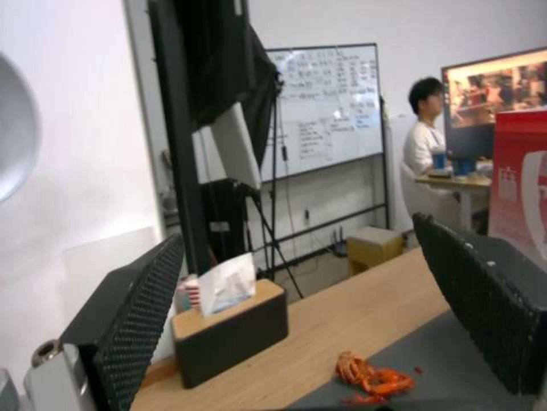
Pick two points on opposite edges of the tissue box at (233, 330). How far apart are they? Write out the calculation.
True span: about 22.7 cm
Endpoints: (176, 354), (287, 308)
Apparent span = sqrt((287 - 176)^2 + (354 - 308)^2) = 120 px
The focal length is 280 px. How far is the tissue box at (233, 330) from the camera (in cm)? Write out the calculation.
Depth = focal length * true span / apparent span = 280 * 22.7 / 120 = 53.0 cm
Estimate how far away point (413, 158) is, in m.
2.201
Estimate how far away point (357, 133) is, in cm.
302.6
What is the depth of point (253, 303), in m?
0.570
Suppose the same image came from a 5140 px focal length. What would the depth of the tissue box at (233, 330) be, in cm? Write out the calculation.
Depth = focal length * true span / apparent span = 5140 * 22.7 / 120 = 972.3 cm
